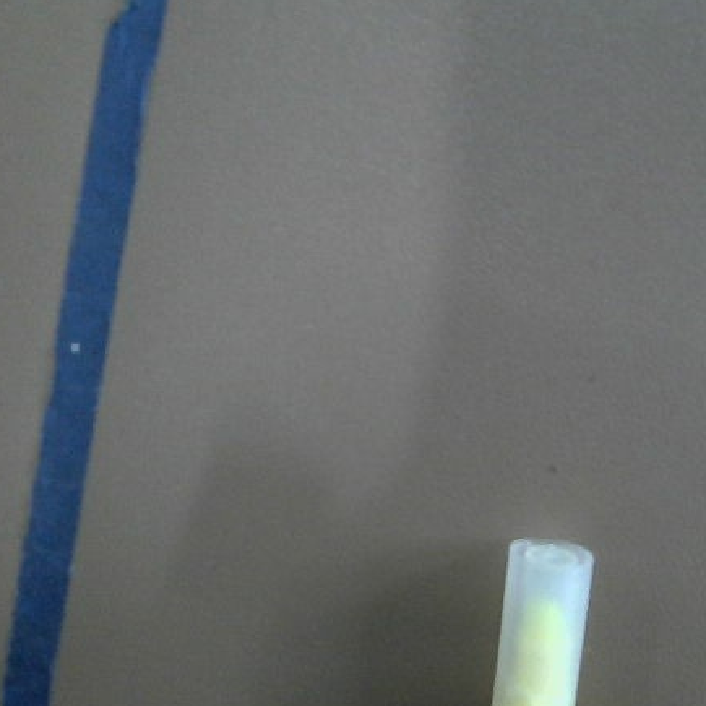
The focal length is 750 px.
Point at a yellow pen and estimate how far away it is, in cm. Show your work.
Position in the image: (539, 656)
Endpoints: (498, 652), (580, 661)
Span in pixels = √((580 - 498)² + (661 - 652)²) = 82 px
True span ≈ 1.5 cm
Depth = focal length × true span / span in pixels = 750 × 1.5 / 82 = 13.7 cm
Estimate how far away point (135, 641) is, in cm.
15.0
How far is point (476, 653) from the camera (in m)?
0.149
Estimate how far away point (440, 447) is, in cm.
14.4
